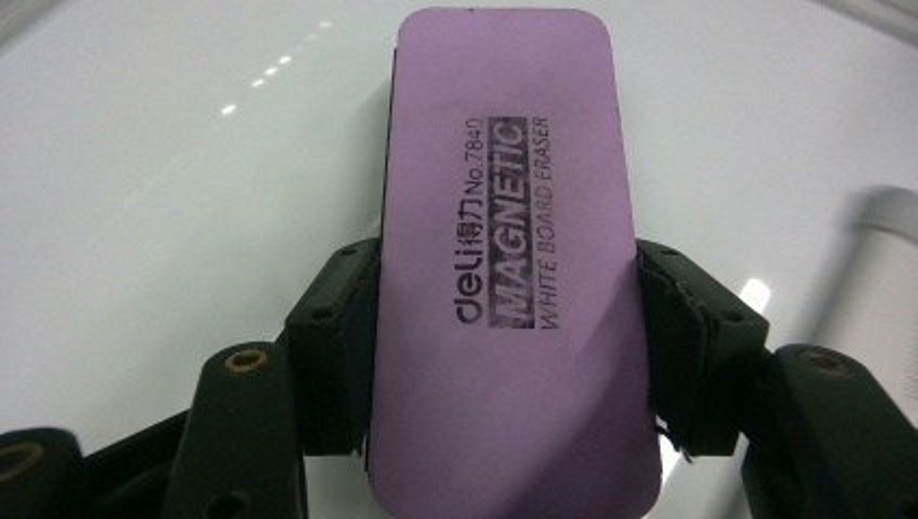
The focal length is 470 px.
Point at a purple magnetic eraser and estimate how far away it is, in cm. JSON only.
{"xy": [514, 437], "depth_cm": 7.6}
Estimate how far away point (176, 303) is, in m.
0.120
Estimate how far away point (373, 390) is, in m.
0.080
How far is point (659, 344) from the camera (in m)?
0.078
